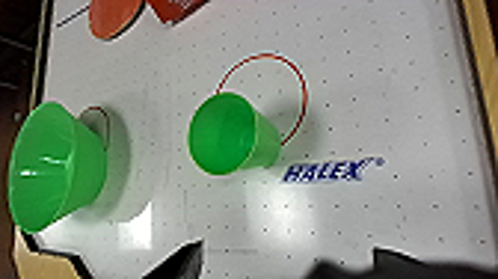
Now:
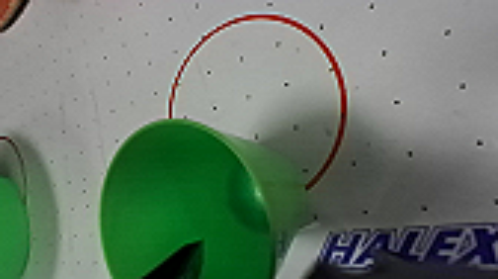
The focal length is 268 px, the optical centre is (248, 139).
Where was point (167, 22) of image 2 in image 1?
[222, 51]
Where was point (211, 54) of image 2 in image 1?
[244, 72]
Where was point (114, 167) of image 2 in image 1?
[198, 113]
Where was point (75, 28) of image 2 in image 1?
[163, 45]
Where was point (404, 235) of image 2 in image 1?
[322, 166]
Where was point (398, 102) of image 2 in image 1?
[328, 105]
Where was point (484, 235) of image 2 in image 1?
[353, 165]
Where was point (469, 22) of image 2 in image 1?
[359, 73]
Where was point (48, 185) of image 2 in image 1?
[126, 139]
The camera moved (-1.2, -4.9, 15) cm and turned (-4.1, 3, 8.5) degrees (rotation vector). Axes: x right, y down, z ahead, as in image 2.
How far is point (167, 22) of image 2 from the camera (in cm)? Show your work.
Match in image 1: (222, 51)
Lens distortion: small
With the camera's turn undone = (222, 51) rotated by (4.1, -3, -8.5) degrees = (192, 35)
Disparity in x = 192 - 167 = 25 px
Pixels from centre = 192 - 248 = -56 px
Depth = (focal length × move right - pixels from centre × move ahead) / disparity = (268 × (-1.2) - (-56) × 15) / 25 = (-321.6 - (-840)) / 25 = 518.4 / 25 = 20.7 cm
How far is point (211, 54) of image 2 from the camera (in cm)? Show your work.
Match in image 1: (244, 72)
Lens distortion: small
With the camera's turn undone = (244, 72) rotated by (4.1, -3, -8.5) degrees = (218, 53)
Disparity in x = 218 - 211 = 7 px, too small to triangulate
Estimated depth ≈ 18.4 cm
